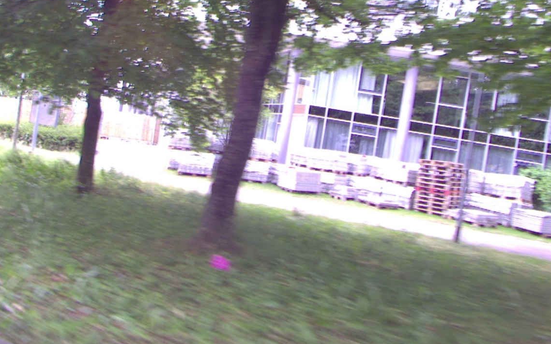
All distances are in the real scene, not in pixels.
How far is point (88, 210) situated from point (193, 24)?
3.80m

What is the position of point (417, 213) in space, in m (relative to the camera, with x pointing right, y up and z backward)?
(4.63, -1.28, -15.60)

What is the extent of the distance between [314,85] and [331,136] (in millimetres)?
2545

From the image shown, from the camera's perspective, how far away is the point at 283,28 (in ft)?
17.0

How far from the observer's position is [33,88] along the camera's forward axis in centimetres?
915

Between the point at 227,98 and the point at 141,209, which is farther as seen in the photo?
the point at 227,98

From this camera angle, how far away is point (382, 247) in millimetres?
8119

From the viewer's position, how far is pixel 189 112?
1068 centimetres

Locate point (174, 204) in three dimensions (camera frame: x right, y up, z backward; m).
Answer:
(-1.93, -0.59, -9.20)

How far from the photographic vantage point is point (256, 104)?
5.44 m

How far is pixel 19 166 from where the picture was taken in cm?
925

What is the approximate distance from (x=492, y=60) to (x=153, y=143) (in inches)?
1273

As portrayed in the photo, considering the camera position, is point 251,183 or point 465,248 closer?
point 465,248

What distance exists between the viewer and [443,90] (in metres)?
26.6

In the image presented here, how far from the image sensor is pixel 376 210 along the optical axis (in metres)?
14.8

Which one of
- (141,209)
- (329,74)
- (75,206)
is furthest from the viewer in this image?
(329,74)

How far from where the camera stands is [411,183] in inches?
635

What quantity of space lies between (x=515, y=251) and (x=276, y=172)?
30.6 feet

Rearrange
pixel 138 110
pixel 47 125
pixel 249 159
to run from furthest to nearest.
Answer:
pixel 47 125 → pixel 138 110 → pixel 249 159

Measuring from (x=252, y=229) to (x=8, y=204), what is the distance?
352 cm

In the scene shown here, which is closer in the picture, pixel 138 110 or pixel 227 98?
pixel 138 110

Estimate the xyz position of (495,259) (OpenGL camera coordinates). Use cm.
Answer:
(403, -154, -879)

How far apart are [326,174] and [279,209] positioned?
7001 mm
